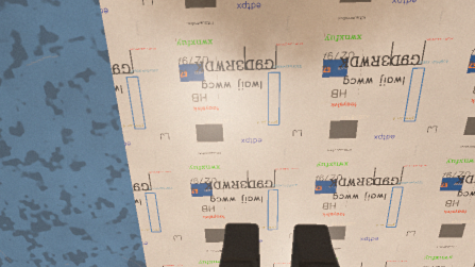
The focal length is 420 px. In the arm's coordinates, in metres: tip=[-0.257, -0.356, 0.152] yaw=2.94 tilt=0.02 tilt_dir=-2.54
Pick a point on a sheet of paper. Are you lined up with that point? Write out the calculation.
Sheet of paper: at (336, 85)
Where the gripper would land: (261, 120)
Gap right in the picture ~ 0.036 m
Gap up in the picture ~ 0.019 m
Picture right, in the arm's axes = (cos(yaw), sin(yaw)) = (cos(2.94), sin(2.94)) = (-0.980, 0.200)
Picture up, in the arm's axes = (-sin(yaw), cos(yaw)) = (-0.200, -0.980)
Move = gap right * picture right + gap up * picture up = 0.036 * (-0.980, 0.200) + 0.019 * (-0.200, -0.980) = (-0.039, -0.011) m
Goal = tip + move = (-0.257, -0.356) + (-0.039, -0.011) = (-0.296, -0.367) m
Distance to move = sqrt((-0.039)**2 + (-0.011)**2) = 0.041 m
Lined up (within 0.02 m)? 0.041 >= 0.02, so no
